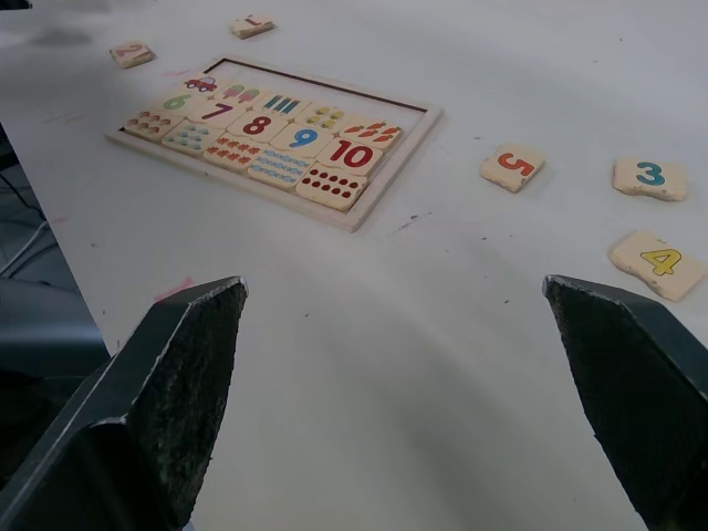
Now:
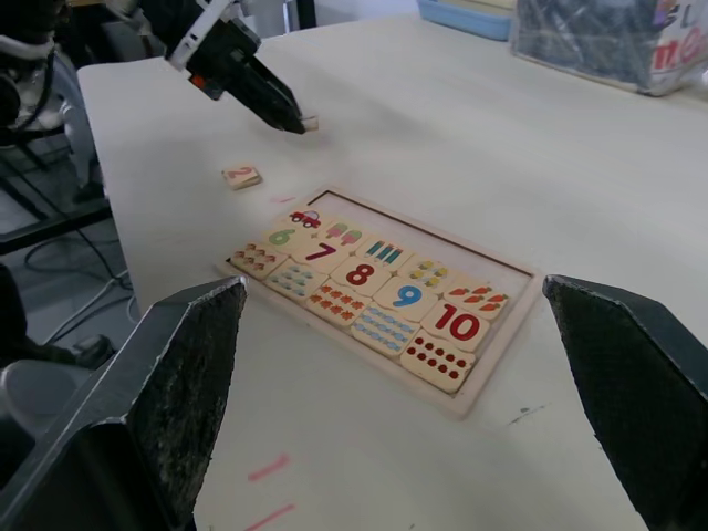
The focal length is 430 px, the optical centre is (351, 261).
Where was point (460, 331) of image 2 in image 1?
[354, 160]
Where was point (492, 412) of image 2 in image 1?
[382, 221]
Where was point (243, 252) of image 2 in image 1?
[137, 120]
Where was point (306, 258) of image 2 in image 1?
[202, 117]
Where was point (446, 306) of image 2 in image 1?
[341, 142]
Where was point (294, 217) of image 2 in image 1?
[189, 84]
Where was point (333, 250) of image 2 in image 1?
[230, 108]
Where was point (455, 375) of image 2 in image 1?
[347, 195]
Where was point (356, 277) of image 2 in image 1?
[253, 128]
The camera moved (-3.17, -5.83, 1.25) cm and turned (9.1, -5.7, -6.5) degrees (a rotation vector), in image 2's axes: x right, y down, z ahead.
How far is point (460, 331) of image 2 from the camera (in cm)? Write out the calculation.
Match in image 1: (354, 160)
Lens distortion: small
Corrected for the turn = (354, 160) rotated by (-9.1, 5.7, 6.5) degrees = (404, 233)
Shift in y = 233 - 331 = -98 px
Pixels from centre = 233 - 261 = -28 px
Depth = (focal length × move down - pixels from centre × move ahead) / shift = (430 × (-5.83) - (-28) × 1.25) / (-98) = (-2506.9 - (-35)) / (-98) = -2471.9 / (-98) = 25.2 cm
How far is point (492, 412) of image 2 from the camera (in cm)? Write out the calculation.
Match in image 1: (382, 221)
Lens distortion: small
Corrected for the turn = (382, 221) rotated by (-9.1, 5.7, 6.5) degrees = (426, 296)
Shift in y = 296 - 412 = -116 px
Pixels from centre = 296 - 261 = 35 px
Depth = (focal length × move down - pixels from centre × move ahead) / shift = (430 × (-5.83) - 35 × 1.25) / (-116) = (-2506.9 - 43.75) / (-116) = -2550.65 / (-116) = 22.0 cm
